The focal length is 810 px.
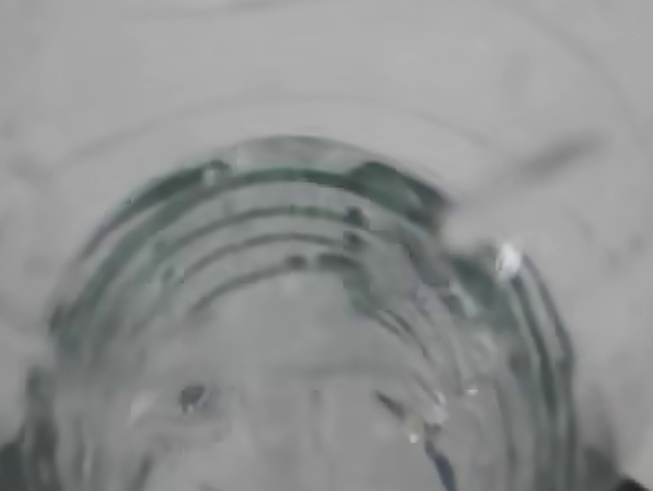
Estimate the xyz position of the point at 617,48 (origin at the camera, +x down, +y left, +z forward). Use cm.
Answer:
(-7.6, -11.2, 31.8)

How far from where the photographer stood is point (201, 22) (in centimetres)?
31.1

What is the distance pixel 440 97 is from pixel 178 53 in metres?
0.100

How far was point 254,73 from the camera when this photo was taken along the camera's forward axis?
302mm

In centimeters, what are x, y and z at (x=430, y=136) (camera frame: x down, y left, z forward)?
(-3.9, -3.7, 29.0)

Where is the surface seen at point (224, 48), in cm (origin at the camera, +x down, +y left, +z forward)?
(-7.5, 3.9, 30.7)

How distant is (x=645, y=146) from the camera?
0.953ft

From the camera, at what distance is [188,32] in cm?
30.9

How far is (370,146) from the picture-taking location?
11.22 inches

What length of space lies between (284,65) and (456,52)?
67mm

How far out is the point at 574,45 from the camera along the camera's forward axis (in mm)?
318

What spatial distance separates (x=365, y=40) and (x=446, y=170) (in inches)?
2.67

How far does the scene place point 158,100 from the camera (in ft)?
0.963

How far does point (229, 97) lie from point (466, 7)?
10.4cm

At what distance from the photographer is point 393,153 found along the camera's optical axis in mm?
284

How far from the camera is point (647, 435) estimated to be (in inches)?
8.52
